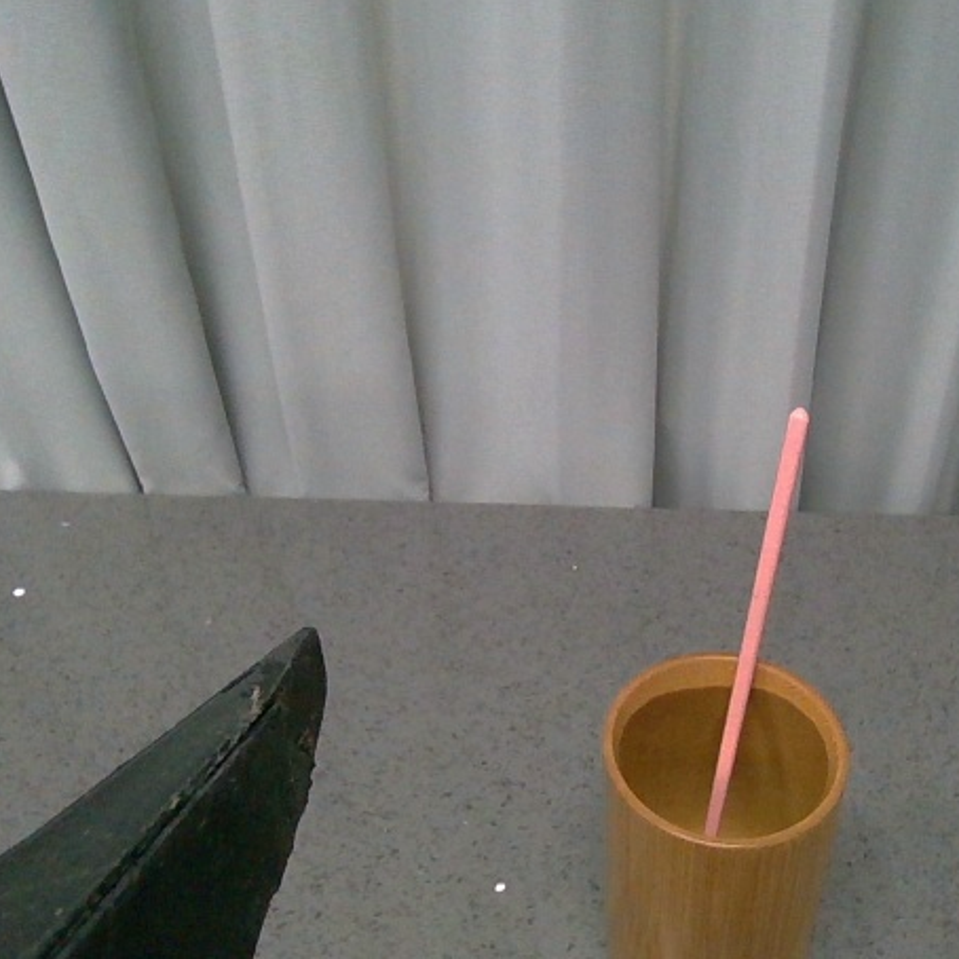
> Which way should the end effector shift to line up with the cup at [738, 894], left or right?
Right, judging by the image.
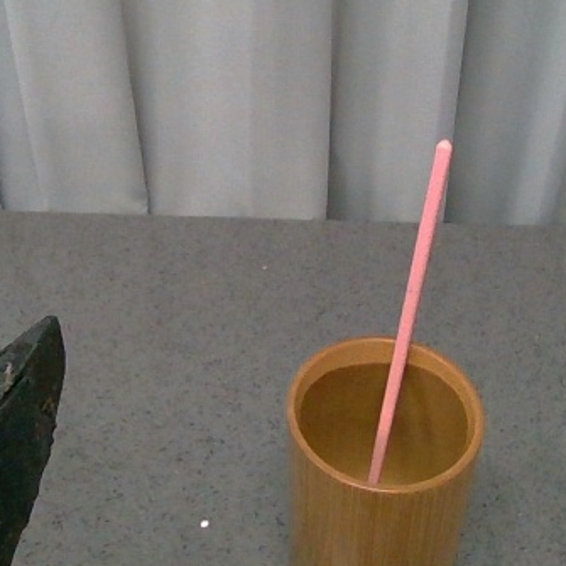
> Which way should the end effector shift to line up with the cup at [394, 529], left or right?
Right, judging by the image.
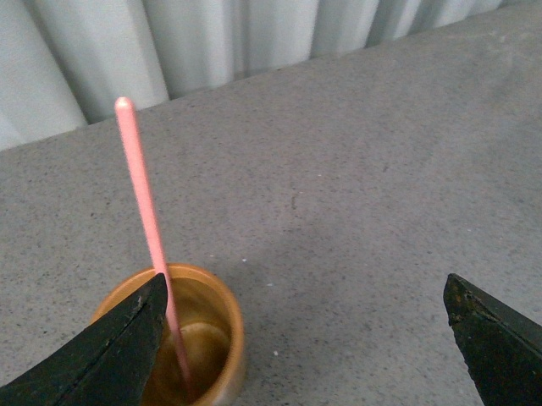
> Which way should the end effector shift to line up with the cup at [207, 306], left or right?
Left, judging by the image.
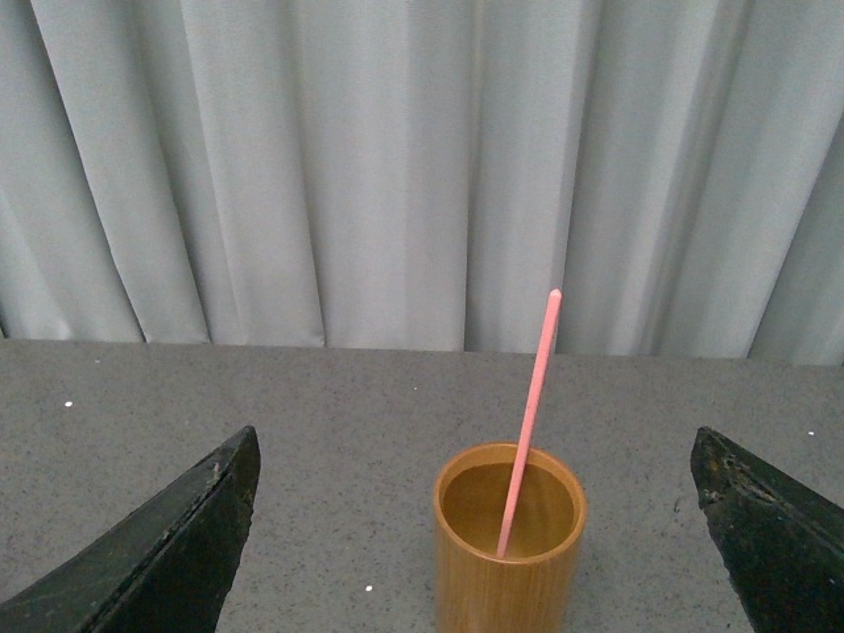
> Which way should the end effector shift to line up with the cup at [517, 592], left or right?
Right, judging by the image.
